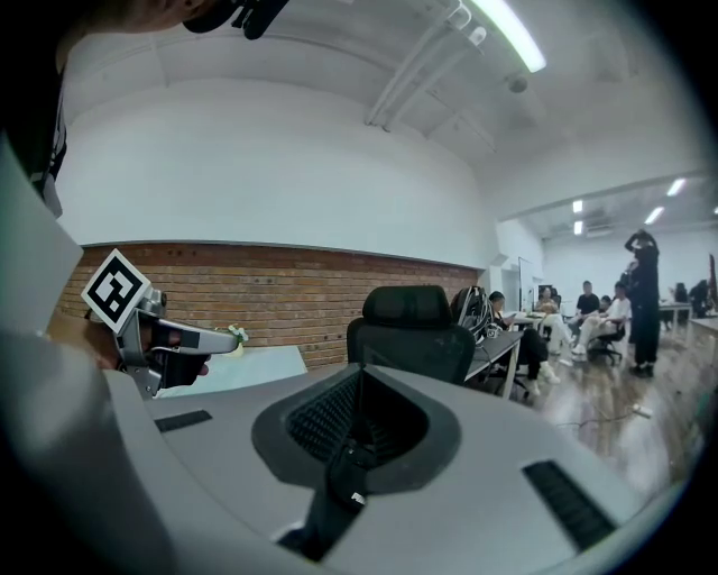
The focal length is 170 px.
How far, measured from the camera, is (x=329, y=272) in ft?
3.972

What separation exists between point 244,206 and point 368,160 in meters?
1.040

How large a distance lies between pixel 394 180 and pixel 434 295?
122.2 centimetres

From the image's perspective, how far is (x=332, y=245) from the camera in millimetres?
1090

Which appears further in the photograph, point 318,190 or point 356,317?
point 356,317

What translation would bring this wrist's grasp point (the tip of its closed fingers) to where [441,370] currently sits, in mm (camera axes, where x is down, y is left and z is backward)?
(245, -294, -426)

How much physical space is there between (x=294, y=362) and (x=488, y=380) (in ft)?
6.977

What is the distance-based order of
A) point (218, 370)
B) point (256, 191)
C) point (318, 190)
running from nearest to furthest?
point (218, 370), point (256, 191), point (318, 190)

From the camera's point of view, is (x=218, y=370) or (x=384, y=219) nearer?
(x=218, y=370)

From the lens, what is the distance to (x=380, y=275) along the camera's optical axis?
1.399 m

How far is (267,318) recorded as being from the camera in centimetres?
101.8

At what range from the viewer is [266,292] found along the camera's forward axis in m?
1.021

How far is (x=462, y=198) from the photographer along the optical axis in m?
1.790

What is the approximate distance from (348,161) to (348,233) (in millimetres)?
616

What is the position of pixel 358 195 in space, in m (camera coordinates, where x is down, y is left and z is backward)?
(-0.680, 0.018, -1.180)

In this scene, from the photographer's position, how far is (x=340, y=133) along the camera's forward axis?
1129mm

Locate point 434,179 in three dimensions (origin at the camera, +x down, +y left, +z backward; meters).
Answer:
(-1.174, -0.809, -1.581)

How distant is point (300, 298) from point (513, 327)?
223.9 cm

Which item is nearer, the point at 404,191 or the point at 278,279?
the point at 278,279

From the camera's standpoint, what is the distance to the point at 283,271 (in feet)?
3.516

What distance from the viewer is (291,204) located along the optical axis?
3.198 feet

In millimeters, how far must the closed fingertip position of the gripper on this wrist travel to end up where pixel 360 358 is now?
637

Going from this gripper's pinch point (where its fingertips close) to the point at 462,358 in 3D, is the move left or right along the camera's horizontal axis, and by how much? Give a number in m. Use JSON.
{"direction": "right", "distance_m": 0.361}

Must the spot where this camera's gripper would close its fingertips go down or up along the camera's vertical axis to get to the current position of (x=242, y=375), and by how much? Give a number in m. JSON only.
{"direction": "down", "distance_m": 0.342}

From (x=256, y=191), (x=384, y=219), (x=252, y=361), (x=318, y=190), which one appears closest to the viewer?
(x=252, y=361)

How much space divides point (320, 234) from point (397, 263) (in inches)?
29.14

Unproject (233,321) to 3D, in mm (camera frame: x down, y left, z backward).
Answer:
(227, 813, -922)
